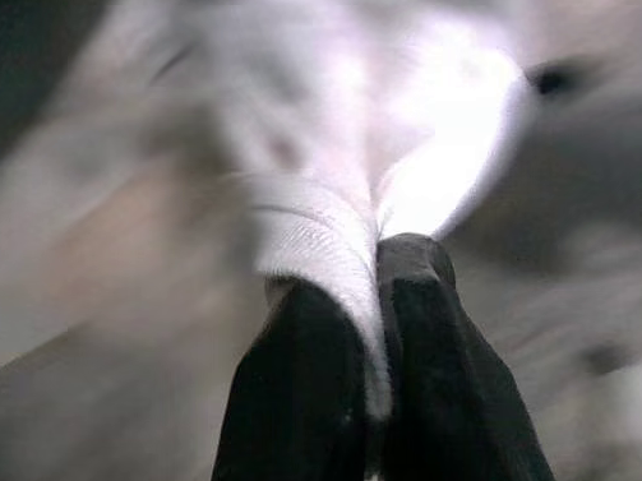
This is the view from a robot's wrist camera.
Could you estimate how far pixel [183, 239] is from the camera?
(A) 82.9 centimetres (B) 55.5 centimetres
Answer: (A)
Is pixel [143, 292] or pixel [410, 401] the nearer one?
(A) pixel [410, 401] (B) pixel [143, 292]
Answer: (A)
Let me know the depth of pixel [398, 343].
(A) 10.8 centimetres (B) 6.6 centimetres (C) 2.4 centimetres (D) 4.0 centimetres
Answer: (B)
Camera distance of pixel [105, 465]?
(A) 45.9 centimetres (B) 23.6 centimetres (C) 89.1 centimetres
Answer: (C)
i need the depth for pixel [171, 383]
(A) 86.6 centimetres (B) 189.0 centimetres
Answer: (A)
